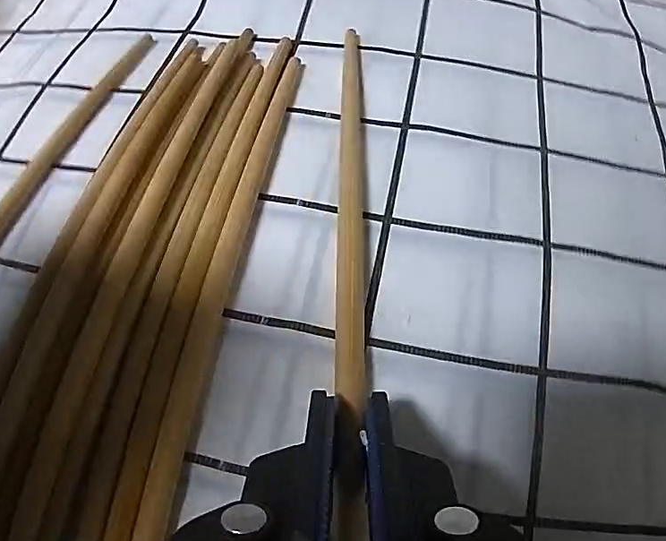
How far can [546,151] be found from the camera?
0.170 meters

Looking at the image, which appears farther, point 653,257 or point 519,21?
point 519,21

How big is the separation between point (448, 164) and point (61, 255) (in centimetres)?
12.1

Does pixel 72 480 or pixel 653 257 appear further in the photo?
pixel 653 257

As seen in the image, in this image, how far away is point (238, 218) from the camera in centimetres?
15.3

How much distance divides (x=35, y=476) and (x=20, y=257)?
0.227ft

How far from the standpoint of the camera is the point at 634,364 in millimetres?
131

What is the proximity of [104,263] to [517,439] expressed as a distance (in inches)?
4.71

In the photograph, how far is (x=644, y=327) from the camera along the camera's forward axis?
0.447 ft

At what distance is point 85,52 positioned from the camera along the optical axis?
0.201m

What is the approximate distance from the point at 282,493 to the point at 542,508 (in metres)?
0.067

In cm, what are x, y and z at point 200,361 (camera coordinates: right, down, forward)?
(-3.3, 2.2, 13.2)

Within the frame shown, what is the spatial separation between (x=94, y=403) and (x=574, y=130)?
172 mm

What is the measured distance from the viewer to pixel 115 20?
0.213 meters

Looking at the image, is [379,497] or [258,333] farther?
[258,333]

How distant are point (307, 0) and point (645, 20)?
0.155m

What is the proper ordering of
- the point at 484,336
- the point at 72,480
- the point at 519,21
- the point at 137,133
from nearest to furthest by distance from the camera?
the point at 72,480 → the point at 484,336 → the point at 137,133 → the point at 519,21

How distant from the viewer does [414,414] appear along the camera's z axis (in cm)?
12.8

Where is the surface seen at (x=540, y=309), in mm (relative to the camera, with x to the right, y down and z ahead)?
(56, 10, 141)

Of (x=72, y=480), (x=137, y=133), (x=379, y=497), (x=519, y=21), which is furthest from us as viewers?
(x=519, y=21)

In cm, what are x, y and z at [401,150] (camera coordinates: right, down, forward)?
(2.2, -3.8, 17.1)

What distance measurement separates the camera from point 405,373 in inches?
5.23

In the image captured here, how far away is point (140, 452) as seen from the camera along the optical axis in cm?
11.9
